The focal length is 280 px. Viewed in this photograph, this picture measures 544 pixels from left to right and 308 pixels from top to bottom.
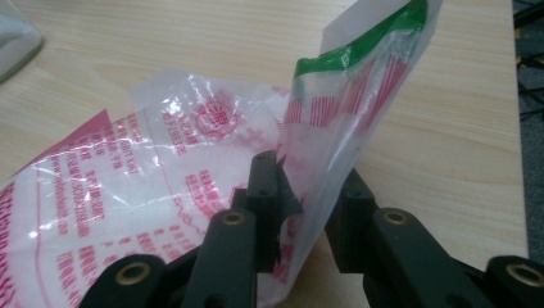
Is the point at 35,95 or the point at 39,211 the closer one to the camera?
the point at 39,211

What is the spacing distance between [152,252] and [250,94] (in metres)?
0.107

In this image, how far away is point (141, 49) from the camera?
224mm

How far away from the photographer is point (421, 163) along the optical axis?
0.143m

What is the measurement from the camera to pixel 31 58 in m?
0.236

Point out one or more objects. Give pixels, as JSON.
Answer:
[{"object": "bag", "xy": [334, 154]}]

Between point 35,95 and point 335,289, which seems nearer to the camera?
point 335,289

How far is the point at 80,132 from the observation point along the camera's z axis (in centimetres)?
18.3

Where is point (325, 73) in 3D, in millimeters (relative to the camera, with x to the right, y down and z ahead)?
(17, -25, 86)

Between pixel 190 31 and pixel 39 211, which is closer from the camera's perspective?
pixel 39 211

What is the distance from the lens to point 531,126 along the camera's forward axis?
3.068ft

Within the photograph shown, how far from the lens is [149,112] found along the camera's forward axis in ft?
0.594

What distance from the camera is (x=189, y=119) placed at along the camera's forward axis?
173mm

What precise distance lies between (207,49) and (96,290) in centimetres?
19.4

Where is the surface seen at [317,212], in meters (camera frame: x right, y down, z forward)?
(0.013, 0.016, 0.078)

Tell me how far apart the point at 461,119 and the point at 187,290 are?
165 mm

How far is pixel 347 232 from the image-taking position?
0.242 ft

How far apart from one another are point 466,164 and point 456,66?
71 mm
